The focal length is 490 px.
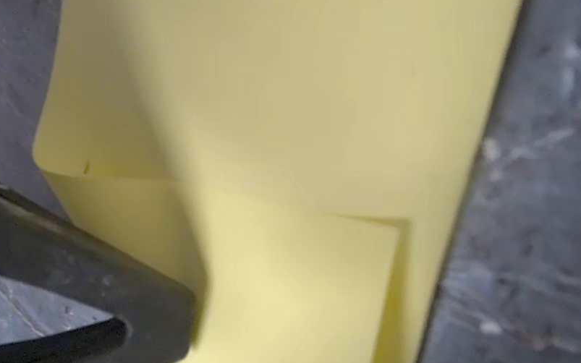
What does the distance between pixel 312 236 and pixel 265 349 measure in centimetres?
2.5

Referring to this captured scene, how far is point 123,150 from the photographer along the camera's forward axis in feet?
0.371

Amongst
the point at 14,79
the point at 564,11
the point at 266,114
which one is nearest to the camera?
the point at 564,11

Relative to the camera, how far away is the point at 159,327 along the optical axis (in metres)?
0.096

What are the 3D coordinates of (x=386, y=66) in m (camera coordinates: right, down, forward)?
(0.014, -0.016, 0.082)

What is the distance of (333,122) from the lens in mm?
87

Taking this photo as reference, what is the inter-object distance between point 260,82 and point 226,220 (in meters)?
0.026

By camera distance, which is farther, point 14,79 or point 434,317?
point 14,79

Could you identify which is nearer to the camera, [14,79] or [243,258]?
[243,258]

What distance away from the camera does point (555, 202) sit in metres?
0.074

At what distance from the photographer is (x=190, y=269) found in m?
0.105

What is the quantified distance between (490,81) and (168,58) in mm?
61

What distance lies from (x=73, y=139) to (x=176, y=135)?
0.119ft

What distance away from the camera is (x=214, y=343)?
0.103 metres

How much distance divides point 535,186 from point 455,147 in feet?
0.039

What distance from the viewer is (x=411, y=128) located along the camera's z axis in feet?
0.266

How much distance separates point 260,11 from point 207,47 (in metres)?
0.013

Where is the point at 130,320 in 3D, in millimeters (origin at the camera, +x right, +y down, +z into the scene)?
(-32, 26, 91)

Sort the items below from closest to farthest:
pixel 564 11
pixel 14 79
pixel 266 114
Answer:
pixel 564 11, pixel 266 114, pixel 14 79

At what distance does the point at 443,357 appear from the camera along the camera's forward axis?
82 mm

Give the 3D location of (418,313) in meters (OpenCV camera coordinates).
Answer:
(0.021, 0.021, 0.083)

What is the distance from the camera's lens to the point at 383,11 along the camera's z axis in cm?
8.2
